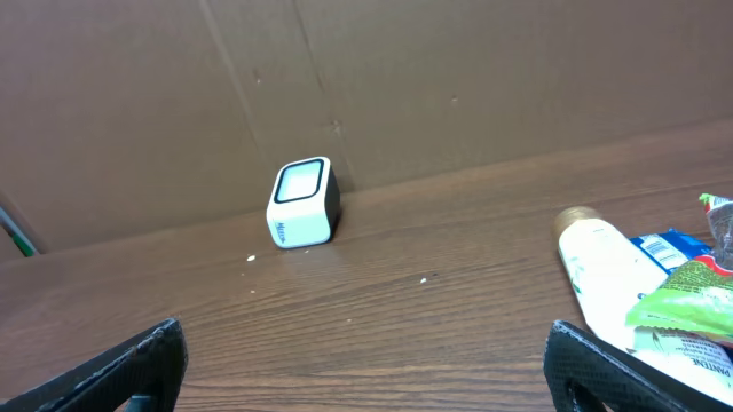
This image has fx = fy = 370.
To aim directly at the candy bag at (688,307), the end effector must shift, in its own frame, down.
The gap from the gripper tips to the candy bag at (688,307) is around 0.23 metres.
